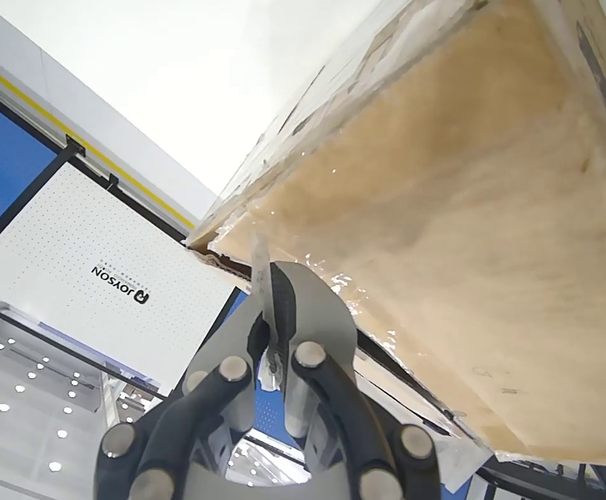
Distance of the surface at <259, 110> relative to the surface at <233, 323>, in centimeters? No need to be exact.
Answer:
26cm.
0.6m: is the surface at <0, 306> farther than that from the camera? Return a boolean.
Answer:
True
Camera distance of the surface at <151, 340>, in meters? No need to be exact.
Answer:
1.95m.
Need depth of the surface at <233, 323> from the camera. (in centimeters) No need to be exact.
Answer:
10cm.
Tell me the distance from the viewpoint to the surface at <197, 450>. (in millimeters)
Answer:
64mm.
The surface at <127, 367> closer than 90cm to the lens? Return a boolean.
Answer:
False
